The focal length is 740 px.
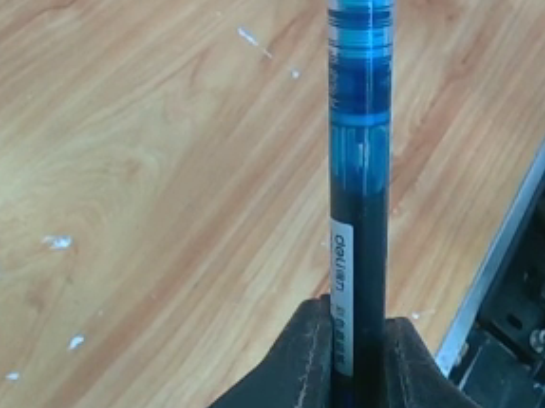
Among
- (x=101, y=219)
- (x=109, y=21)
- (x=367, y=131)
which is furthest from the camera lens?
(x=109, y=21)

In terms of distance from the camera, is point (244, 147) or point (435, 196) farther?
point (435, 196)

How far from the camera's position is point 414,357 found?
4.40 inches

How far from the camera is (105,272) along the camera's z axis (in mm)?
320

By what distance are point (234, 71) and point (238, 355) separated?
153 mm

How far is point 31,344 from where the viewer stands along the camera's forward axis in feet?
0.972

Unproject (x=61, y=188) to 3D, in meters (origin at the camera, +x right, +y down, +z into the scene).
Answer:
(-0.089, -0.006, 0.330)

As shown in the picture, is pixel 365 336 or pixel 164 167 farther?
pixel 164 167

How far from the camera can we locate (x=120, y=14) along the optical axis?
0.383 meters

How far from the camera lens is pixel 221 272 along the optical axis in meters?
0.340

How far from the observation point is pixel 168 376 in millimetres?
310

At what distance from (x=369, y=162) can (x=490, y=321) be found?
0.289 meters

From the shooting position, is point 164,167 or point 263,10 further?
point 263,10

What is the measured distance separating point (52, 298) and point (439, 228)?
0.671ft

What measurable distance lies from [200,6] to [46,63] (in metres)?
0.092

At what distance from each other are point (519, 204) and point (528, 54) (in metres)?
0.132

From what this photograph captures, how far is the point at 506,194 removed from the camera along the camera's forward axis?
434 mm

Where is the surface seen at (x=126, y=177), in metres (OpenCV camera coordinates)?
(-0.065, -0.012, 0.344)

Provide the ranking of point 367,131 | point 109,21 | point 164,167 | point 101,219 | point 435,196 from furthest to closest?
1. point 435,196
2. point 109,21
3. point 164,167
4. point 101,219
5. point 367,131

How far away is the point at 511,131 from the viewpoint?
461 millimetres

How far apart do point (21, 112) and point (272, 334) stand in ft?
0.480

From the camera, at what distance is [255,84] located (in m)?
0.397

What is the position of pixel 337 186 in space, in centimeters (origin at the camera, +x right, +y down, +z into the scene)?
(1.0, -0.3, 11.8)
